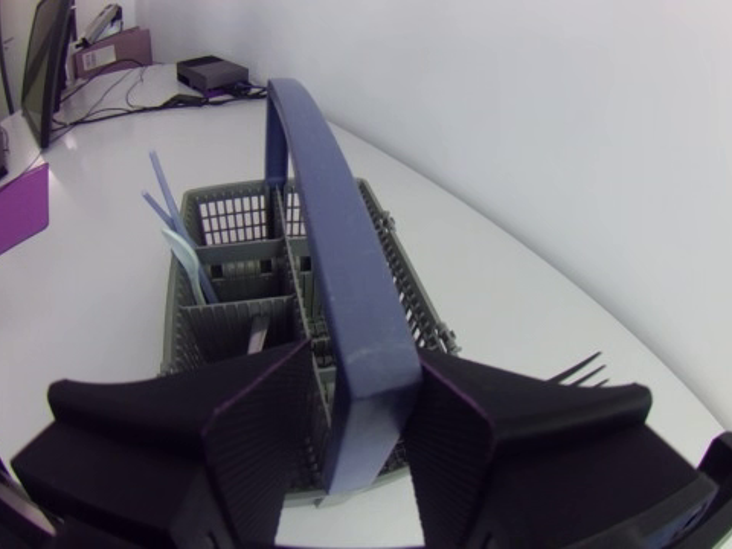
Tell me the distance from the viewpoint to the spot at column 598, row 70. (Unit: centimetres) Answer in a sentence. The estimated depth of the spot at column 598, row 70 from the camera is 28.5 cm.
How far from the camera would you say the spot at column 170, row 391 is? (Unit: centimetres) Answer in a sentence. The estimated depth of the spot at column 170, row 391 from the camera is 5.3 cm.
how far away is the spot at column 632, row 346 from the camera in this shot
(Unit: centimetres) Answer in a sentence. From the lens, the spot at column 632, row 346 is about 35.5 cm away.
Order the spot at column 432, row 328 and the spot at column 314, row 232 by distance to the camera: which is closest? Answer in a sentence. Of the spot at column 432, row 328 and the spot at column 314, row 232, the one in front from the camera's view is the spot at column 314, row 232.
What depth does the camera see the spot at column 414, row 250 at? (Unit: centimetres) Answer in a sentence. The spot at column 414, row 250 is at a depth of 41.2 cm.
